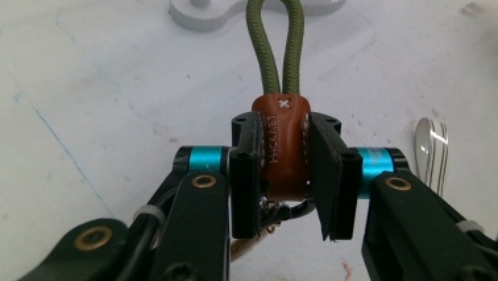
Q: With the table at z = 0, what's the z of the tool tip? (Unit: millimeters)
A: 101 millimetres
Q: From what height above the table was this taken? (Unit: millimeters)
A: 198 millimetres
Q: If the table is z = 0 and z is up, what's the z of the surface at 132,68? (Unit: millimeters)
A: 0 millimetres
